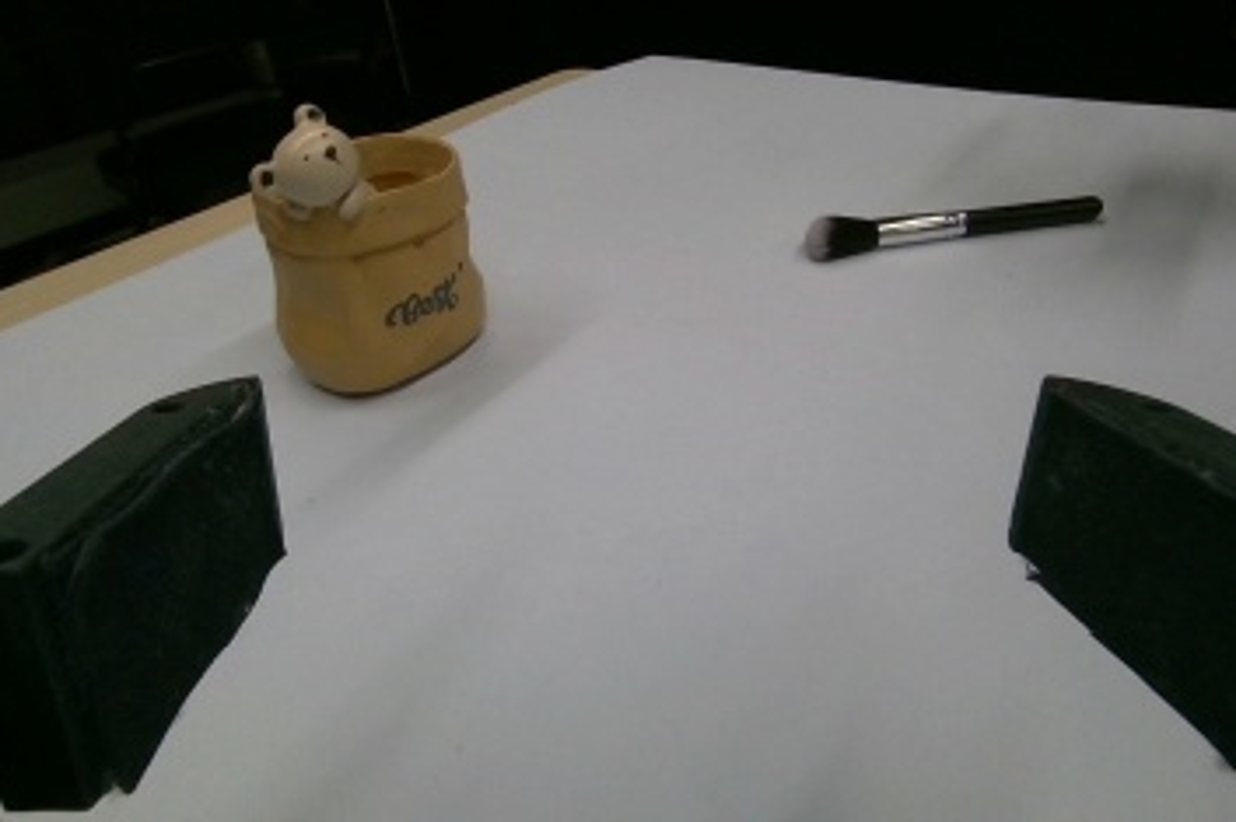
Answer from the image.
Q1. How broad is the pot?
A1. 7.3 cm

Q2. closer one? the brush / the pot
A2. The pot

